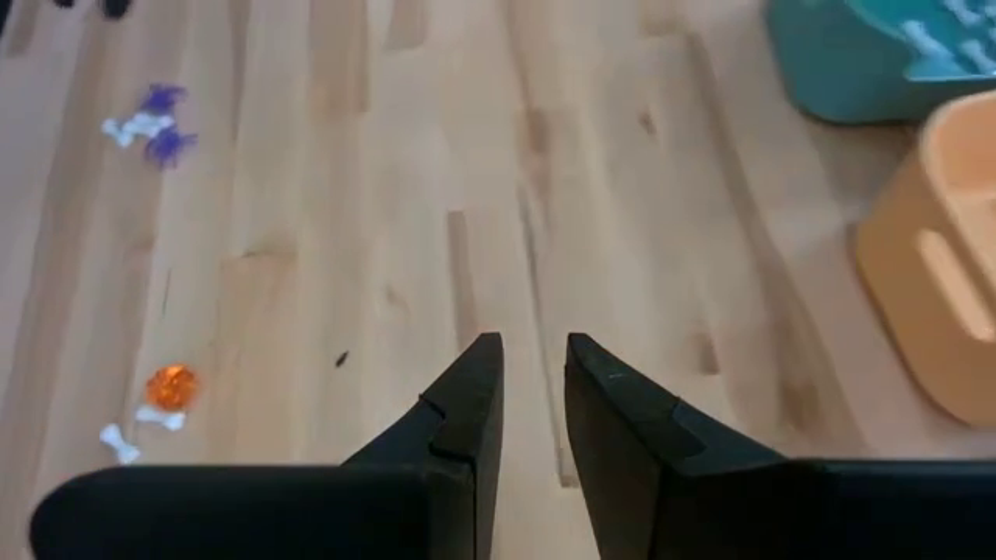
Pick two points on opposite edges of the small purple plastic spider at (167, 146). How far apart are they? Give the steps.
Actual size ≈ 2.5 cm
Edges: (154, 162), (180, 133)
Size in the image = √((180 − 154)² + (162 − 133)²) = 39 px
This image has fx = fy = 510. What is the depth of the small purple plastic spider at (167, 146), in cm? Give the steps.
Distance = focal length × actual size / size in the image = 510 × 2.5 / 39 = 32.7 cm
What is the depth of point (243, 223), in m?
0.303
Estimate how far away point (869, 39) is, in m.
0.238
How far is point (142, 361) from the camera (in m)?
0.276
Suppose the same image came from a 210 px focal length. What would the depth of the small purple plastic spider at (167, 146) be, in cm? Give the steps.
Distance = focal length × actual size / size in the image = 210 × 2.5 / 39 = 13.5 cm
